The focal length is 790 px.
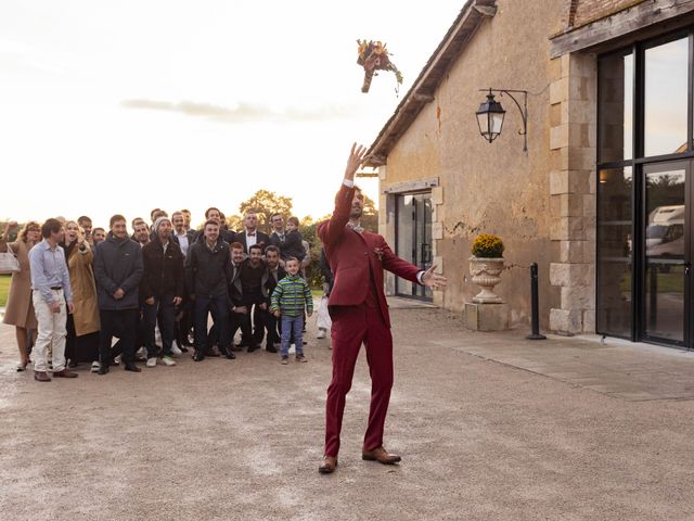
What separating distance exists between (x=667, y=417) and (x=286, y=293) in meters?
4.93

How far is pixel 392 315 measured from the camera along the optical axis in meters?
15.5

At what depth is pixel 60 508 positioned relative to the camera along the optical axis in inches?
170

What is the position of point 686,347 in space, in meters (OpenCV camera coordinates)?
(4.25, 1.09, 9.83)

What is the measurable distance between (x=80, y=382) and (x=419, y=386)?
3.63 metres

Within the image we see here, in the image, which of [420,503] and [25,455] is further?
[25,455]

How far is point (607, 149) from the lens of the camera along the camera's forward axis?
37.1 feet

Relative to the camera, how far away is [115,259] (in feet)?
30.0

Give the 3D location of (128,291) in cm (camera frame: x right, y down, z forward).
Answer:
(-254, 36, 913)

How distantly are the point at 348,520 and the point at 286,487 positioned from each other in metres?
0.68

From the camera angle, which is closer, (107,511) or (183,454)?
(107,511)

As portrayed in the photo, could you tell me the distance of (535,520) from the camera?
410 cm

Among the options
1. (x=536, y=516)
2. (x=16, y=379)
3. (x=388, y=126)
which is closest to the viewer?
(x=536, y=516)

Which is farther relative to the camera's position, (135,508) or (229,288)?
(229,288)

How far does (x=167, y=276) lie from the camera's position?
9742 mm

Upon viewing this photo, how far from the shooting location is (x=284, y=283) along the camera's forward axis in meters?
9.95

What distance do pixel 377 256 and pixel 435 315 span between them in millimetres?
10088

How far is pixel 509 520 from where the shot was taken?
409 cm

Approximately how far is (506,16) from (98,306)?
8.39m

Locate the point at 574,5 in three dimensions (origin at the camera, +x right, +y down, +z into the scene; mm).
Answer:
(3295, -3689, 11414)

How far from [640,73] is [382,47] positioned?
8.71 metres

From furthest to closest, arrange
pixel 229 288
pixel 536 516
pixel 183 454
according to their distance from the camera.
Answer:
pixel 229 288
pixel 183 454
pixel 536 516

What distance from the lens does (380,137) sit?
18672mm
